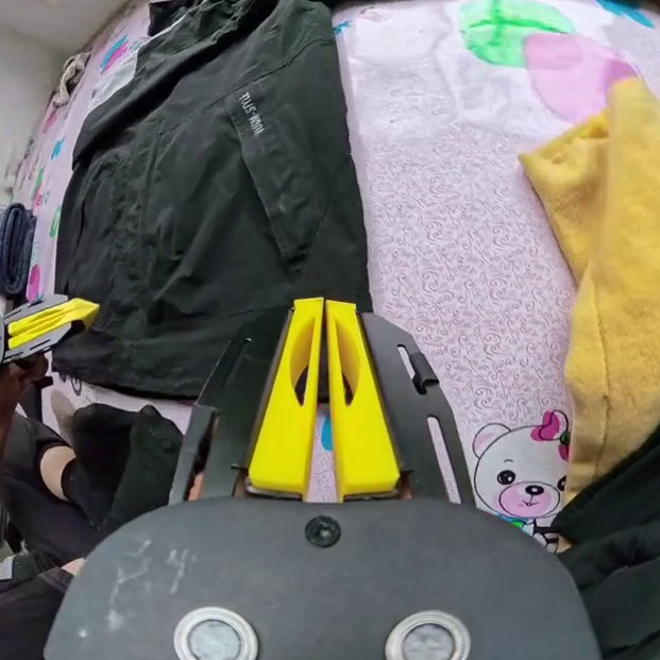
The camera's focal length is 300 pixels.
<question>From this vantage point, how far off is the spot at pixel (273, 209)? (in meters)</question>
<answer>0.323 m.</answer>
<question>Is the separation between the spot at pixel (105, 90) and the camera under 0.24 m? Reply YES or NO.</question>
<answer>NO.</answer>
<question>How far is the spot at pixel (421, 52) from where the picture was taken? (in meters)</question>
<answer>0.275 m.</answer>
<question>Which of the two, the spot at pixel (421, 66) or the spot at pixel (561, 183), is further from the camera?</question>
<answer>The spot at pixel (421, 66).</answer>
<question>Work out whether the spot at pixel (157, 94) or the spot at pixel (187, 282) is the more distant one.</question>
<answer>The spot at pixel (157, 94).</answer>
<question>What is the Euclidean distance between the spot at pixel (273, 209) and the spot at pixel (157, 94)? (in meters)</question>
<answer>0.485 m.</answer>
<question>How distant is the spot at pixel (187, 282) from the spot at pixel (421, 66)? (in meters)</question>
<answer>0.422 m.</answer>
